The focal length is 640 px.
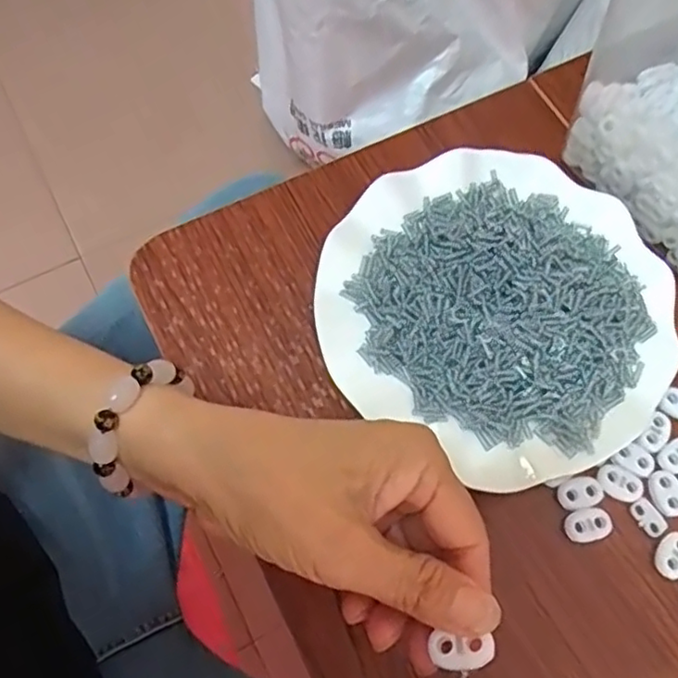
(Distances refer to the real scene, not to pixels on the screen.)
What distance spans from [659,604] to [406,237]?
22.4 cm

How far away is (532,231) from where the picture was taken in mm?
352

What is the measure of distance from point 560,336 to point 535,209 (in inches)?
3.04

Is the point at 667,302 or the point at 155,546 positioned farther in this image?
the point at 155,546

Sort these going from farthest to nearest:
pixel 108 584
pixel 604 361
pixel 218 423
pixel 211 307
1. pixel 108 584
2. pixel 211 307
3. pixel 604 361
4. pixel 218 423

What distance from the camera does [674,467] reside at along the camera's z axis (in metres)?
0.33

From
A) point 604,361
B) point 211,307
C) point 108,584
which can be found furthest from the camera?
point 108,584

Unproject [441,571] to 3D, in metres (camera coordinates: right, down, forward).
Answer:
(0.036, 0.081, 0.223)

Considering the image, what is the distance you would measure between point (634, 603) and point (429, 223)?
8.62 inches

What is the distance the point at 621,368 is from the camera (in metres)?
0.33

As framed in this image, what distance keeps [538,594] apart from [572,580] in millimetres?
19

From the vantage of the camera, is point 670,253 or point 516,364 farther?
point 670,253

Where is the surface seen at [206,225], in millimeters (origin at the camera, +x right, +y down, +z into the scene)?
(-79, -68, 385)

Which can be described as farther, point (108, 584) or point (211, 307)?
point (108, 584)

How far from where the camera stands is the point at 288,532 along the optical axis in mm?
209

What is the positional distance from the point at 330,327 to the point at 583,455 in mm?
142

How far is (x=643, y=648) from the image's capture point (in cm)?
29.7

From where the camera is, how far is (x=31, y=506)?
42.4cm

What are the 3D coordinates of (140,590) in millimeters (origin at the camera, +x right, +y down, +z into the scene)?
(-137, 173, 441)

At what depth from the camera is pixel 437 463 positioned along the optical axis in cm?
23.2

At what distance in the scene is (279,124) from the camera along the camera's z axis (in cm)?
90.9

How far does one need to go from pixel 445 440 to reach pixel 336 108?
0.61 metres

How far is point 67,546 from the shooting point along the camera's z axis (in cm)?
42.9
